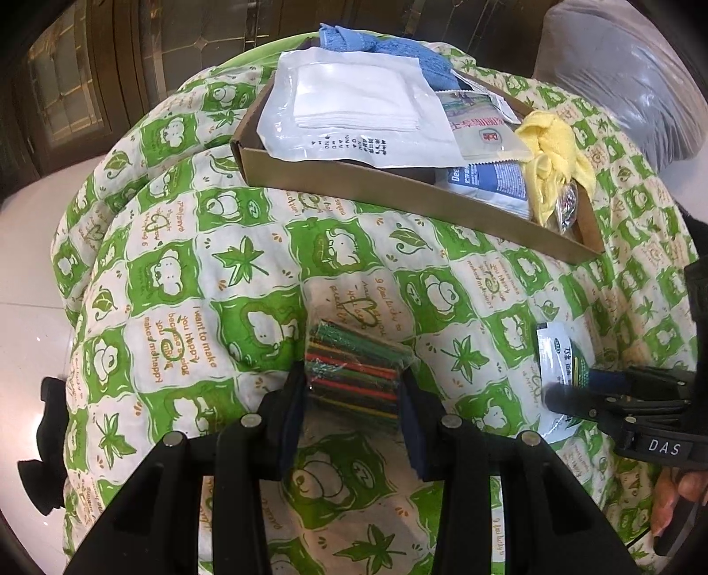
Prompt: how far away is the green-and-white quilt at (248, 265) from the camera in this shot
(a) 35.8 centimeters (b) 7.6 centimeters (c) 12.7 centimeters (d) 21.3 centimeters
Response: c

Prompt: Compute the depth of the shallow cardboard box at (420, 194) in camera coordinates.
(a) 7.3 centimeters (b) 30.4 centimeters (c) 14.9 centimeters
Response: c

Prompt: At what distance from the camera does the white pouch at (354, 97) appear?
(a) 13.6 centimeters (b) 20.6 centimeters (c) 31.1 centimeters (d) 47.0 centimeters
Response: a

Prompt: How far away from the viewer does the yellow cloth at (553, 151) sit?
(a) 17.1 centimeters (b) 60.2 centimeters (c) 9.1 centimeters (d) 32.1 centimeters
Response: a

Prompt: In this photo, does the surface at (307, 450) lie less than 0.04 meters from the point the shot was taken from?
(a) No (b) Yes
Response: a

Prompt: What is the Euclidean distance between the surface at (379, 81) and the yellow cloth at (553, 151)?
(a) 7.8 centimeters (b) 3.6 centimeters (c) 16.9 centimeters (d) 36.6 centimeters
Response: c

